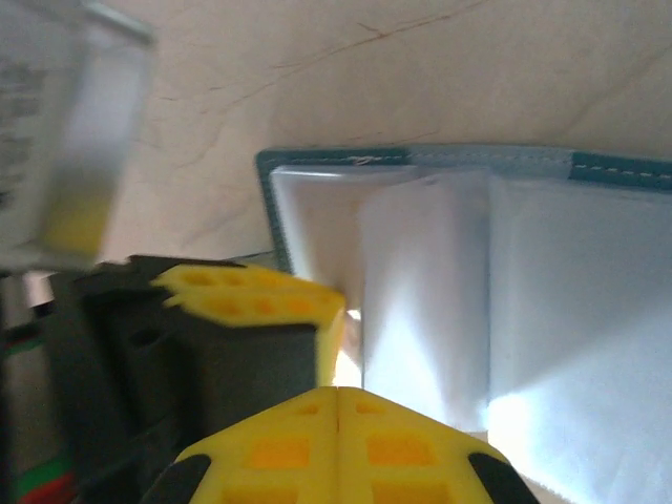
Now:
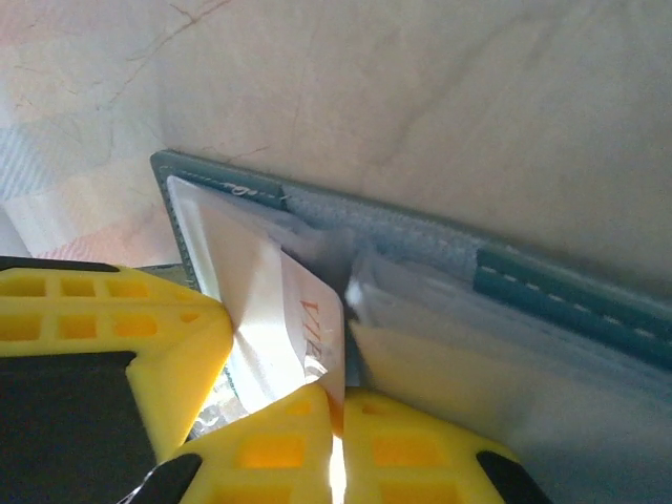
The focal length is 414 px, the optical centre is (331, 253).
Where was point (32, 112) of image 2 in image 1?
hidden
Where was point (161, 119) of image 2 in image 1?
[301, 117]
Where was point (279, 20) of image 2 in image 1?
[483, 37]
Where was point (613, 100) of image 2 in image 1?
out of view
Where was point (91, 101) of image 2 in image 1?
[197, 105]
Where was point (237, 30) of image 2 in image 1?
[433, 44]
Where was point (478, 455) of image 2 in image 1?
on the gripper
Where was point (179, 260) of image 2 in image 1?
[268, 251]
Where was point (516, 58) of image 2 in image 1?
out of view
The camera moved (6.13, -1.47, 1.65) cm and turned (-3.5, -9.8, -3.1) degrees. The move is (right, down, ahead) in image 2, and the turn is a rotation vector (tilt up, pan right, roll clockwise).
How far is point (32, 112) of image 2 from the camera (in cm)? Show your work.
In image 1: hidden, so can't triangulate
Estimated depth ≈ 20.0 cm
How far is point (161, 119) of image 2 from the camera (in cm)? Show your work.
In image 1: (301, 117)
Lens distortion: small
Corrected for the turn = (301, 117) rotated by (3.5, 9.8, 3.1) degrees = (380, 88)
Disparity in x = 380 − 161 = 219 px
Pixels from centre = 380 − 331 = 49 px
Depth = (focal length × move right − pixels from centre × move ahead) / disparity = (414 × 6.13 − 49 × 1.65) / 219 = (2537.82 − 80.85) / 219 = 2456.97 / 219 = 11.2 cm
